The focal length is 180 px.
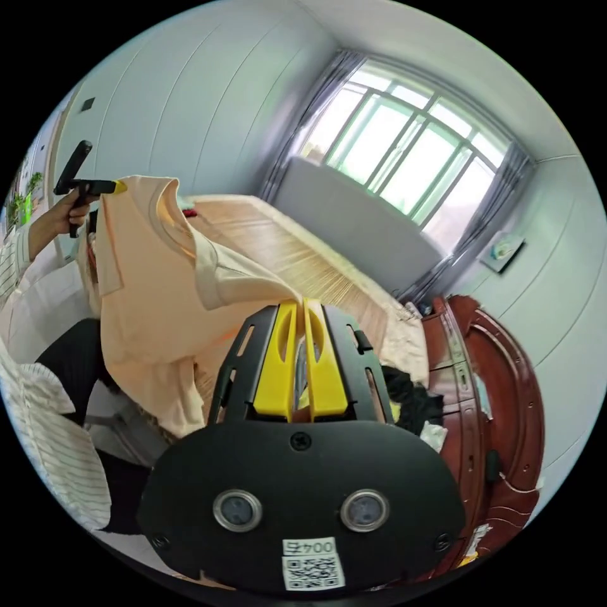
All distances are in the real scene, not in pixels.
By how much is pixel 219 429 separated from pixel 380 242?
2512mm

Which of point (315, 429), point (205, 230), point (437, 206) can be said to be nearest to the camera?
point (315, 429)

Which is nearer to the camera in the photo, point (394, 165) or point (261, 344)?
point (261, 344)

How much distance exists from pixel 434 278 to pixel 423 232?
0.628 meters

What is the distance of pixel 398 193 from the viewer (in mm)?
1866

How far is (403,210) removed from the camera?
1.933 metres

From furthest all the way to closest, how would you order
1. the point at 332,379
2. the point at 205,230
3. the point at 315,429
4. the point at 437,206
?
the point at 437,206
the point at 205,230
the point at 332,379
the point at 315,429

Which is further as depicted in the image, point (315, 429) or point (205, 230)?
point (205, 230)

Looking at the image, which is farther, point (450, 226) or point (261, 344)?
point (450, 226)

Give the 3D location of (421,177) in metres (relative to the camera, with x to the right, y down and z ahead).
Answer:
(1.508, -1.684, 1.609)

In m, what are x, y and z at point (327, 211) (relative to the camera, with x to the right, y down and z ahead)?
(0.326, -1.368, 2.268)

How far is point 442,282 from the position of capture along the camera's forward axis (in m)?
1.953

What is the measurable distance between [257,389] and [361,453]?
0.148ft

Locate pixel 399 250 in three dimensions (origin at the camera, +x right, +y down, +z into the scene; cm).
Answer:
(124.9, -77.3, 206.9)

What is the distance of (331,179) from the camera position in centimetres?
207.7

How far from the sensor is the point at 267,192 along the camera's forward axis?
7.866 ft

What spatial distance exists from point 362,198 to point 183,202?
2.090 metres

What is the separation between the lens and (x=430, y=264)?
1.938 meters

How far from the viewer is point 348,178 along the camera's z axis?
1.995m

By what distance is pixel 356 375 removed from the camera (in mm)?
70

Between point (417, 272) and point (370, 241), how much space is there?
759mm

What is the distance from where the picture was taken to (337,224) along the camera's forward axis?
227.8cm

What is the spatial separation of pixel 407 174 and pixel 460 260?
132.1 centimetres
